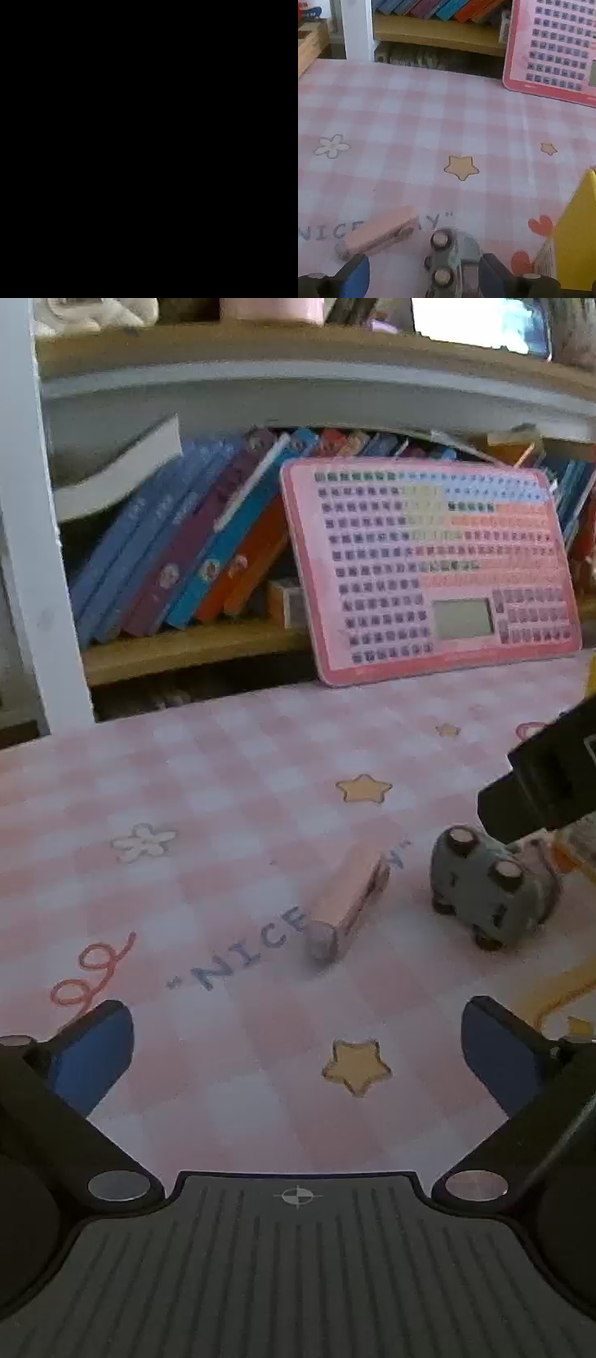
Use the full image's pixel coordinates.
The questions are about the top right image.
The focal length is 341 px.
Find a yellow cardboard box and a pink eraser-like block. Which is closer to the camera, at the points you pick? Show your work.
Yellow cardboard box: at (583, 241), depth ≈ 18.0 cm
Pink eraser-like block: at (380, 232), depth ≈ 26.4 cm
Depths: 18.0 < 26.4
Closer to the camera: yellow cardboard box
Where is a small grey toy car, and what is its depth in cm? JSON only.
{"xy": [451, 273], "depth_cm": 22.3}
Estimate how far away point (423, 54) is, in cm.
50.3
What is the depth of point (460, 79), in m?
0.46
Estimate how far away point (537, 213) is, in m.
0.31
